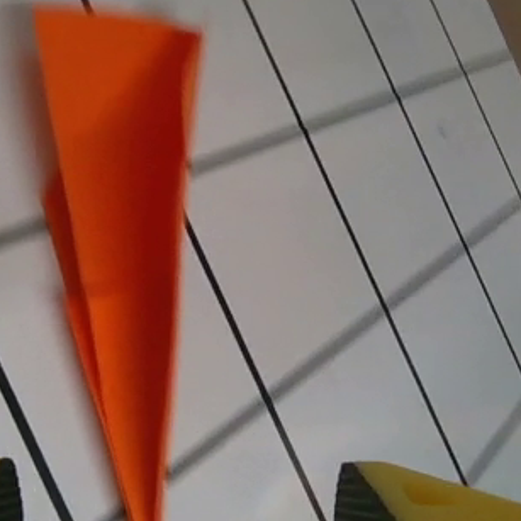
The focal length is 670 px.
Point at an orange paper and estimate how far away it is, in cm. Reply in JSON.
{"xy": [121, 73], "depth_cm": 26.2}
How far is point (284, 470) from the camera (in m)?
0.273
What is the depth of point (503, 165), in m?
0.468
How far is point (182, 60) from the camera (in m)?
0.280
